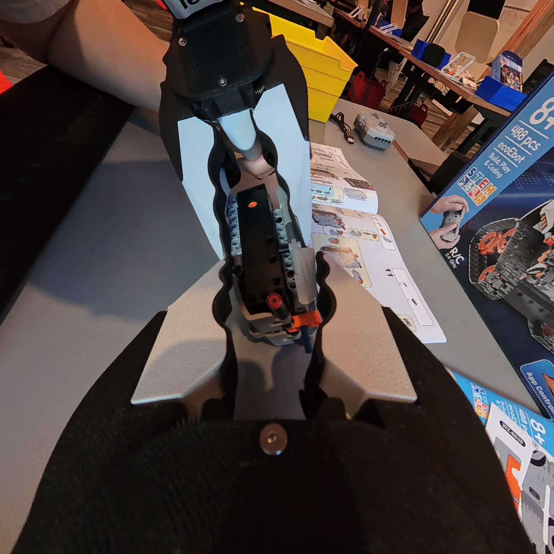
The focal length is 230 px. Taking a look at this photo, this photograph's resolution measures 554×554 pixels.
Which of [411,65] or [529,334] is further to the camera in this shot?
[411,65]

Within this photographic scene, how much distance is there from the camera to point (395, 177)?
428 millimetres

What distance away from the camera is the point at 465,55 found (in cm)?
176.3

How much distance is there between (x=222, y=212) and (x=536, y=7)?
154.87 inches

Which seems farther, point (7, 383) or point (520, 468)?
point (520, 468)

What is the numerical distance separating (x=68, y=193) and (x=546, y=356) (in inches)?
17.24

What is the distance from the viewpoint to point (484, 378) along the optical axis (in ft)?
0.698

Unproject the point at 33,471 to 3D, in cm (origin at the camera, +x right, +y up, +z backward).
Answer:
(-11.4, -9.1, -10.9)

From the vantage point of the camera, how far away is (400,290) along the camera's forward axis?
0.821ft

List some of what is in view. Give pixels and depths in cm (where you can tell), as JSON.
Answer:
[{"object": "open instruction booklet", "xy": [374, 239], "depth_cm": 28.3}, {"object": "black cable", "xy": [344, 125]}, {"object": "orange connector", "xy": [305, 319], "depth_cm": 13.2}, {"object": "grey module", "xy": [373, 130], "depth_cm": 45.5}]

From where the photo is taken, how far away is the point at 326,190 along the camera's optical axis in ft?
1.003

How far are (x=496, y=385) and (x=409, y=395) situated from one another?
232mm

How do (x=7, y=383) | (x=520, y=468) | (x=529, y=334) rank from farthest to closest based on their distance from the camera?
(x=529, y=334)
(x=520, y=468)
(x=7, y=383)

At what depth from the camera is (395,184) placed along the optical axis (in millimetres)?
409

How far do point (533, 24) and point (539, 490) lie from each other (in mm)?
3849

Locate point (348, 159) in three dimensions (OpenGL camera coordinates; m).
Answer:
(0.129, 0.211, -0.417)

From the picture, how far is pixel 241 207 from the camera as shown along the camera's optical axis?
17.7cm

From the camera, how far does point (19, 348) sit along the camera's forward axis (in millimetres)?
134
